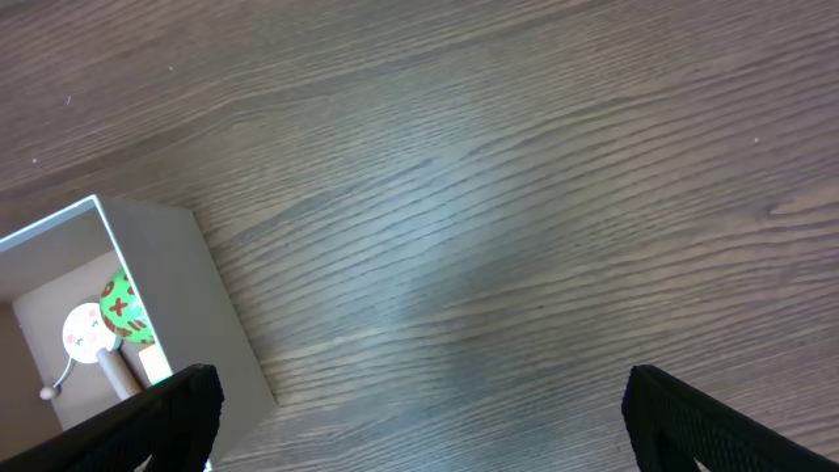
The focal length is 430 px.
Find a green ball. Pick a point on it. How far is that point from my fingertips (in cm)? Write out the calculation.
Where the fingertips would meet: at (414, 390), depth ≈ 9.5 cm
Green ball: at (123, 315), depth ≈ 29.9 cm
Forward = object depth - fingertip depth = 29.9 - 9.5 = 20.4 cm
Right of the fingertips ≈ -20.7 cm
Down from the fingertips ≈ 2.3 cm
Total distance = √(forward² + right² + down²) = √(20.4² + (-20.7)² + 2.3²) = 29.2 cm
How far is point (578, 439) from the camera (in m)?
0.337
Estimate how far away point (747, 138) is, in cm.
33.6
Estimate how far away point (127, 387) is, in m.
0.353
